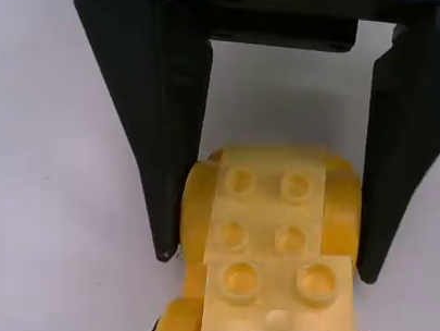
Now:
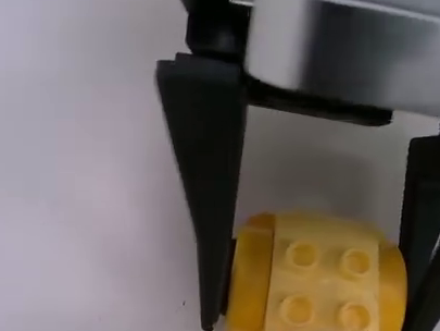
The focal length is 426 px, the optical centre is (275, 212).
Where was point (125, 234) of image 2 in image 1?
[132, 194]
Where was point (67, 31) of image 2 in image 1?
[68, 5]
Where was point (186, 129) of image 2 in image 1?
moved
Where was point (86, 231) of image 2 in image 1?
[95, 194]
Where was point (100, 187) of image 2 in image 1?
[106, 152]
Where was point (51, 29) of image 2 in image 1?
[53, 6]
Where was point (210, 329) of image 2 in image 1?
on the gripper
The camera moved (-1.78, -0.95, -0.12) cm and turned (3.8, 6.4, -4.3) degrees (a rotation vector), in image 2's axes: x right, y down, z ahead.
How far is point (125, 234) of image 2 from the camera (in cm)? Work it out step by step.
In image 1: (132, 194)
Lens distortion: small
Corrected for the turn = (132, 194) rotated by (-3.8, -6.4, 4.3) degrees = (78, 209)
Shift in x = 78 - 125 = -47 px
Pixels from centre = 78 - 275 = -197 px
Depth = (focal length · move right - pixels from centre · move ahead) / shift = (426 · (-1.78) - (-197) · (-0.12)) / (-47) = (-758.28 - 23.64) / (-47) = -781.92 / (-47) = 16.6 cm
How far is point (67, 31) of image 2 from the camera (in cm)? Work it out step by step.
In image 1: (68, 5)
Lens distortion: small
Corrected for the turn = (68, 5) rotated by (-3.8, -6.4, 4.3) degrees = (29, 11)
Shift in x = 29 - 67 = -38 px
Pixels from centre = 29 - 275 = -246 px
Depth = (focal length · move right - pixels from centre · move ahead) / shift = (426 · (-1.78) - (-246) · (-0.12)) / (-38) = (-758.28 - 29.52) / (-38) = -787.8 / (-38) = 20.7 cm
